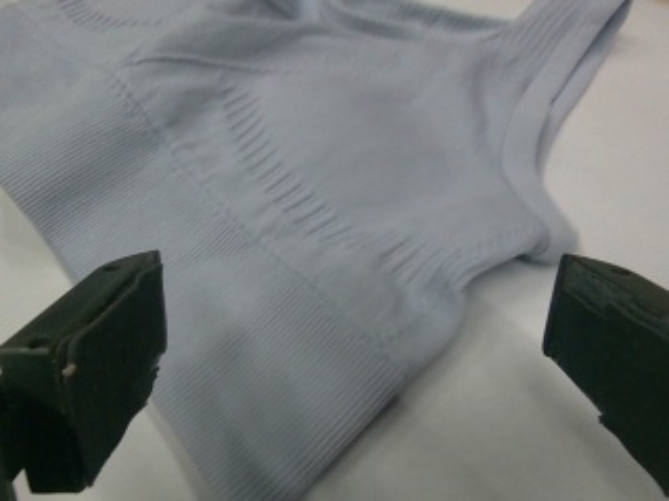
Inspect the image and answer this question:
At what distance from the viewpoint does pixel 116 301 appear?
0.238 ft

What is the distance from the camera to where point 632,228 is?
0.604 feet

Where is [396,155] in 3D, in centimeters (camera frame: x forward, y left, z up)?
(18.8, -2.5, 3.9)

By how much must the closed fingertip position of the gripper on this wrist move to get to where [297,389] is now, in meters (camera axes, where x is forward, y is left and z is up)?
(0.015, 0.013, -0.033)

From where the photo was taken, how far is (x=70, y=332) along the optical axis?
0.06 m

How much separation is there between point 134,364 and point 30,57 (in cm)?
22.6

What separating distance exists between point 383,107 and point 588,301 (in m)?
0.14

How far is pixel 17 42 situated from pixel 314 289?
22.1 centimetres

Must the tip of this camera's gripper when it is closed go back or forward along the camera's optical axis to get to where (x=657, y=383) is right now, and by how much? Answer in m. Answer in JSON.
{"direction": "back", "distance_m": 0.042}

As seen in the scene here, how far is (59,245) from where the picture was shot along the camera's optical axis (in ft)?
0.53

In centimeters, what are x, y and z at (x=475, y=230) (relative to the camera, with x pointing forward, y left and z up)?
(16.0, -4.9, 0.7)

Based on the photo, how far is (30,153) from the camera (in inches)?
6.45

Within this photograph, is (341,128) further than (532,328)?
Yes

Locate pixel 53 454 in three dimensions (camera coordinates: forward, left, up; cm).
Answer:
(6.2, 4.0, -2.9)

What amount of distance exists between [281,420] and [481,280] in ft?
0.28

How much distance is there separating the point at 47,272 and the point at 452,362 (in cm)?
14.6

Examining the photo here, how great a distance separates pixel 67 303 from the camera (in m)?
0.07

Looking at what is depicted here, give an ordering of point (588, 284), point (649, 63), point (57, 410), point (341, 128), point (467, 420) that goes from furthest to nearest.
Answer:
point (649, 63)
point (341, 128)
point (467, 420)
point (588, 284)
point (57, 410)

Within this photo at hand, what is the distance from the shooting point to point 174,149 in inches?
6.93

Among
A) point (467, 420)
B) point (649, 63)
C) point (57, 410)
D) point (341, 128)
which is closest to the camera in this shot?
point (57, 410)

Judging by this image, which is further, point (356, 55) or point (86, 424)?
point (356, 55)

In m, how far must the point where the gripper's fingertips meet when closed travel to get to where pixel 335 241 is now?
0.05

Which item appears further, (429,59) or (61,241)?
(429,59)

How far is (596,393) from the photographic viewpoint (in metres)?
0.08

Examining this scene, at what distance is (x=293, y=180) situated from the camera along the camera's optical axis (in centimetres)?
17.7

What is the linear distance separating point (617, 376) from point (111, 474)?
0.12 metres

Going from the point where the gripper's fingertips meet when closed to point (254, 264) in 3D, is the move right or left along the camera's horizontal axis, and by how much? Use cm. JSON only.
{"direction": "left", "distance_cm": 3.0}
